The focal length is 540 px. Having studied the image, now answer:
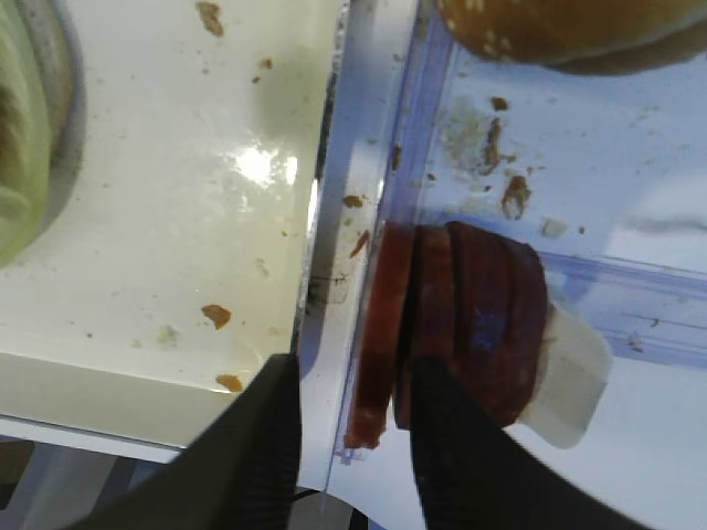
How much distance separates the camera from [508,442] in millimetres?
83

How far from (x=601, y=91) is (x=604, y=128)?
0.039 feet

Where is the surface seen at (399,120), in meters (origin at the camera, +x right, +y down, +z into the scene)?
(0.014, -0.042, 0.176)

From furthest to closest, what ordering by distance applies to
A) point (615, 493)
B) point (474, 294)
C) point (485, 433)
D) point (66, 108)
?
point (615, 493) → point (66, 108) → point (474, 294) → point (485, 433)

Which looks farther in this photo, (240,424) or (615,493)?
(615,493)

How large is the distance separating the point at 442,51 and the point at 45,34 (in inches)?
4.67

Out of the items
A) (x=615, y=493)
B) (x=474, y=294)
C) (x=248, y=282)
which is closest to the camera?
(x=474, y=294)

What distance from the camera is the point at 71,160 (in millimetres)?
186

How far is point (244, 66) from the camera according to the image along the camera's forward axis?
170 mm

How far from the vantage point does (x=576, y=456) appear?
0.227 meters

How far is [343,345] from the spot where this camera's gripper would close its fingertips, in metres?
0.091

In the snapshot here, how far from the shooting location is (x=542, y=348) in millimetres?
147

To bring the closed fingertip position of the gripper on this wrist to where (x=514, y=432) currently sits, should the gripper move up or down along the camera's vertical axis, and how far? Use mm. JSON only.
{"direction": "down", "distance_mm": 51}

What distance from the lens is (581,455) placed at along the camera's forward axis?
226 mm

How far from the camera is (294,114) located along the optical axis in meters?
0.175

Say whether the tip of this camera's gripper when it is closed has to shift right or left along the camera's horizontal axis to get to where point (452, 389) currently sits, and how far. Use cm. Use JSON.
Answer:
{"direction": "right", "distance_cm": 1.8}

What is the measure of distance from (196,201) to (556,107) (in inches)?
4.87

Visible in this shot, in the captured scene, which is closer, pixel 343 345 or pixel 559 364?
pixel 559 364

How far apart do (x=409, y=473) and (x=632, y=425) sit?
9.4cm

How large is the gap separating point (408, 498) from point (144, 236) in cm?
16.1

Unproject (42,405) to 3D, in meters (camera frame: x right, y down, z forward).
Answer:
(-0.121, 0.060, 0.209)

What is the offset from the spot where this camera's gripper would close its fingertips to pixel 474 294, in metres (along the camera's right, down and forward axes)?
(0.031, -0.013, 0.018)

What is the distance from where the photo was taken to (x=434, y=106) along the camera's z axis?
0.568 feet

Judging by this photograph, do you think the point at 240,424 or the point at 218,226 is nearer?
the point at 240,424

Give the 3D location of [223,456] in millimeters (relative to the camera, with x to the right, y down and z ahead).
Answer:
(-19, 30, 78)

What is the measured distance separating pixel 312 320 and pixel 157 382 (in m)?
0.071

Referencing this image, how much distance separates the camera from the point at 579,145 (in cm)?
17.5
